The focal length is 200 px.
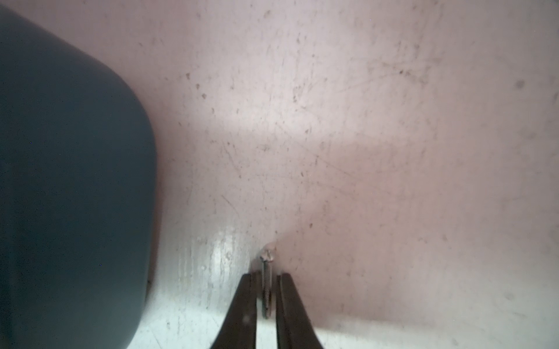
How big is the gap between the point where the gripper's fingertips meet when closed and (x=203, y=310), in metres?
0.040

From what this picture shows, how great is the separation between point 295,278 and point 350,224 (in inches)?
1.43

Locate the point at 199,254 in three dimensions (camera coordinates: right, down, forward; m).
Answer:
(-0.037, 0.038, 0.100)

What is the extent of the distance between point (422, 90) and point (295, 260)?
0.091 m

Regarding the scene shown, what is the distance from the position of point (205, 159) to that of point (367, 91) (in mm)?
79

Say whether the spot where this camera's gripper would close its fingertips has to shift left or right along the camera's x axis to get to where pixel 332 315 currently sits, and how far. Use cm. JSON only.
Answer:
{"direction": "right", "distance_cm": 3.0}

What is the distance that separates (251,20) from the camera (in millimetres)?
85

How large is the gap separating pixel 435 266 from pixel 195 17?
0.499 ft

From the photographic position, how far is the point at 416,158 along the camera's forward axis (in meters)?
0.086

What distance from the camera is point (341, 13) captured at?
0.271ft

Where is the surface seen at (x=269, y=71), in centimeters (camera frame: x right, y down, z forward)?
(-0.1, -4.3, 8.7)

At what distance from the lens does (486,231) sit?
0.087 m

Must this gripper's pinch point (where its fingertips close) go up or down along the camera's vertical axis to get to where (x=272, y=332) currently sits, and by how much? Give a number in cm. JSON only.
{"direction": "down", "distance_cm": 2.6}

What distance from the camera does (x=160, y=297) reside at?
0.343ft

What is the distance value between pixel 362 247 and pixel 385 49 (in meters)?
0.082

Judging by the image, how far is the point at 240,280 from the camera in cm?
9.2

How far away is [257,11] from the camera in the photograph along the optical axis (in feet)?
0.278

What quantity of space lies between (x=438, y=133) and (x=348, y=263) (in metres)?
0.067

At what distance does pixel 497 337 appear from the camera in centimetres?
9.2

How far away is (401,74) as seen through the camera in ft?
0.273

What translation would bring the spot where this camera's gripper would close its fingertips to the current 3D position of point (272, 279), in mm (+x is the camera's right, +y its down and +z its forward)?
(0, -2, 1)

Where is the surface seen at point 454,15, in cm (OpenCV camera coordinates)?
(7.5, -6.0, 7.9)
